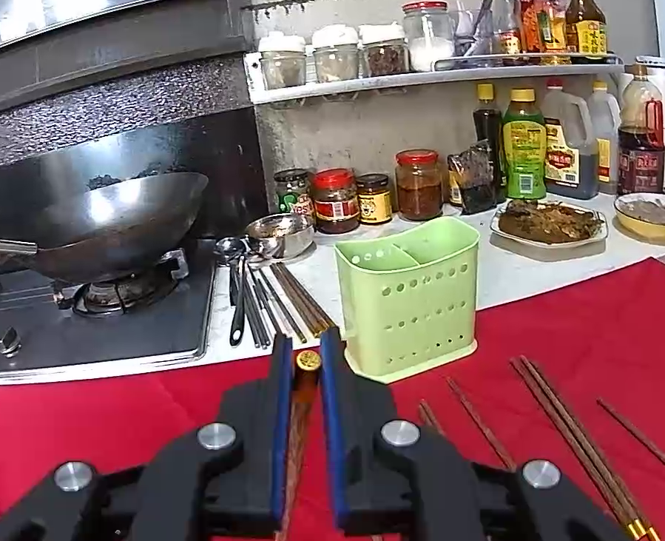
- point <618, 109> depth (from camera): 83.8 cm
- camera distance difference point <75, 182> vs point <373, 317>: 38.6 cm
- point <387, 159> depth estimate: 92.3 cm
